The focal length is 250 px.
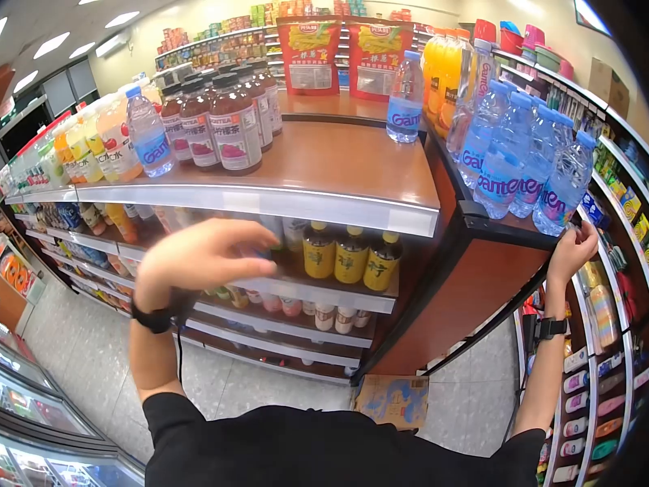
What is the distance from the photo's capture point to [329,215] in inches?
14.04

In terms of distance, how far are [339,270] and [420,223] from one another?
0.234 meters

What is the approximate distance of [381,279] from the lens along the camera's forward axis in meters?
0.512

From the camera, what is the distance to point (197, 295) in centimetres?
29.5

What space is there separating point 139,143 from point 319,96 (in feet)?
1.822

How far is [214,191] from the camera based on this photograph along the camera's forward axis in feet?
1.260

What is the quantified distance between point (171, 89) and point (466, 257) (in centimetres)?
57.9

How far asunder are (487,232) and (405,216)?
12.8 centimetres

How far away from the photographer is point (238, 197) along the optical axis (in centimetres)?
37.6

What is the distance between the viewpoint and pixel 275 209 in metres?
0.367

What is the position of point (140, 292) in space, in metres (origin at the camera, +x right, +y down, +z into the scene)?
(-0.194, 0.052, 0.209)

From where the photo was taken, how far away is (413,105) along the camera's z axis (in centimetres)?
41.7

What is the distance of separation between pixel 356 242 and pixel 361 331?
1.530 ft

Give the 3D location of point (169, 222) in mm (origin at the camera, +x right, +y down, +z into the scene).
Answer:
(-384, -56, 533)

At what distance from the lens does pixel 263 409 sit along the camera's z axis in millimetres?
396

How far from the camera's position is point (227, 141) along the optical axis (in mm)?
336

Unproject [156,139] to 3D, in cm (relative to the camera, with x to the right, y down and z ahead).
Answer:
(-31.4, -20.4, 36.4)
